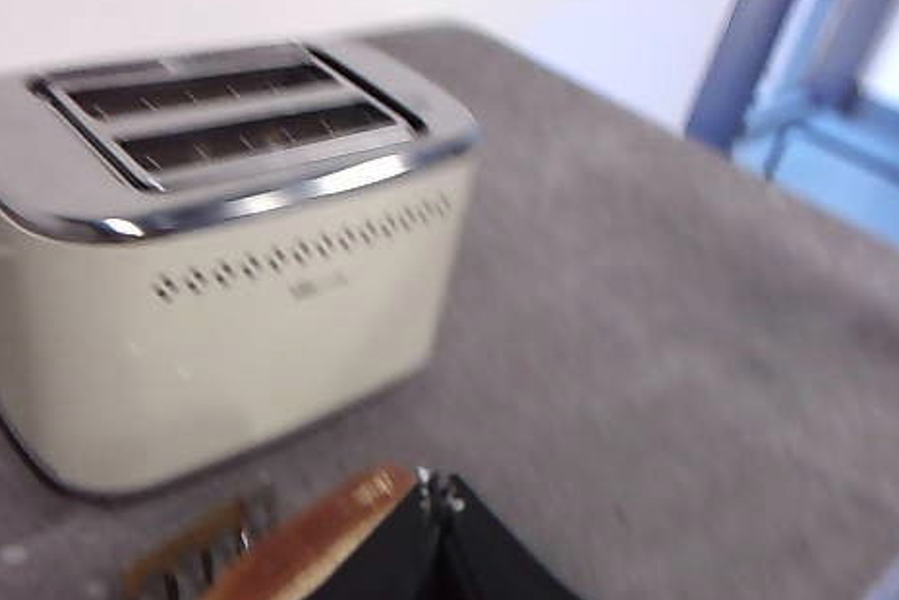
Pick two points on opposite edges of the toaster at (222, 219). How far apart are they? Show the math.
Real size ≈ 21.3 cm
Opposite edges: (197, 53), (256, 443)
Apparent size = sqrt((256 - 197)^2 + (443 - 53)^2) = 394 px
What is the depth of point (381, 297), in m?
0.474
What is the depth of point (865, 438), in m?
0.611
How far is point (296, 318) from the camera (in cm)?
43.3
